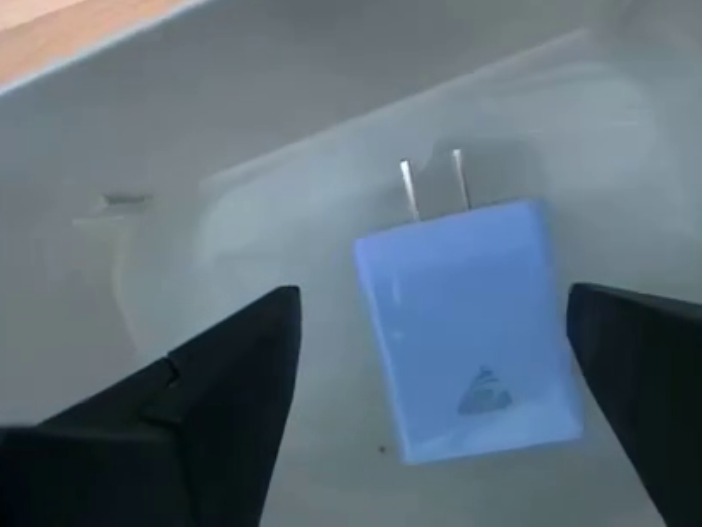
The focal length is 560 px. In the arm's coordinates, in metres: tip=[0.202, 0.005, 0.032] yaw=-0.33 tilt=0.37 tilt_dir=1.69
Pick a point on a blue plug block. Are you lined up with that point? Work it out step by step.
Blue plug block: at (453, 270)
Where the gripper would land: (448, 296)
Error right in the image ≈ 0.001 m
Error up in the image ≈ 0.006 m
Image right, in the arm's axes = (cos(yaw), sin(yaw)) = (cos(-0.33), sin(-0.33)) = (0.946, -0.324)
Image up, in the arm's axes = (-sin(yaw), cos(yaw)) = (0.324, 0.946)
Move = error right · image right + error up · image up = 0.001 · (0.946, -0.324) + 0.006 · (0.324, 0.946) = (0.003, 0.005) m
Target = tip + move = (0.202, 0.005) + (0.003, 0.005) = (0.205, 0.010) m
Length of the move = √(0.003² + 0.005²) = 0.006 m
Lined up (within 0.02 m)? 0.006 < 0.02, so yes
